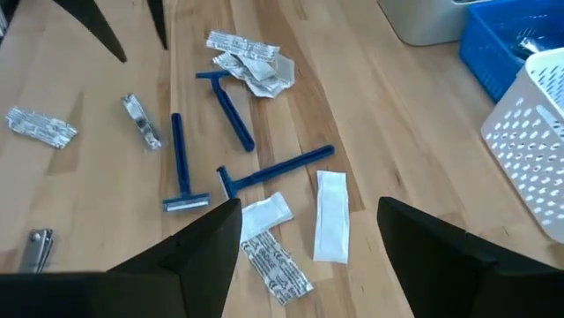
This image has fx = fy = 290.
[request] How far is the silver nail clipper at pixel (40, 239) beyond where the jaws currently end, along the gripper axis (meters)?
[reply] 0.102 meters.
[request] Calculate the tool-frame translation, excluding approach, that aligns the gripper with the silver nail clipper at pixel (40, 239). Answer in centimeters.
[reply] Left by 21.9 centimeters, down by 9.2 centimeters.
